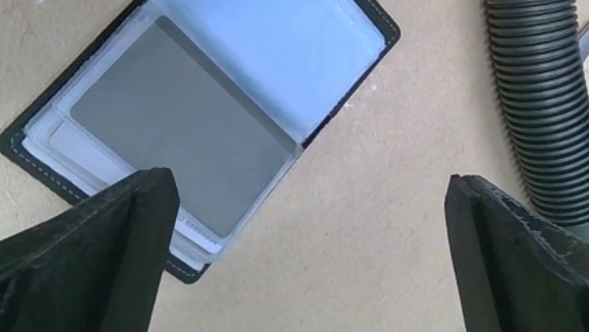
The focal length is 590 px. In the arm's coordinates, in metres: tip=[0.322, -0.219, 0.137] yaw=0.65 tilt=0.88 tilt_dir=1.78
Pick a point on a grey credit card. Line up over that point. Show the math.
Grey credit card: pixel (176, 118)
Where the gripper would land: (197, 127)
Error right in the image ≈ -0.008 m
Error up in the image ≈ 0.004 m
Image right, in the arm's axes = (cos(yaw), sin(yaw)) = (cos(0.65), sin(0.65)) = (0.796, 0.605)
Image up, in the arm's axes = (-sin(yaw), cos(yaw)) = (-0.605, 0.796)
Move = error right · image right + error up · image up = -0.008 · (0.796, 0.605) + 0.004 · (-0.605, 0.796) = (-0.009, -0.002) m
New position = tip + move = (0.322, -0.219) + (-0.009, -0.002) = (0.313, -0.221) m
Distance to move = √((-0.009)² + (-0.002)²) = 0.009 m
Already lined up (within 0.02 m)? 0.009 < 0.02, so yes
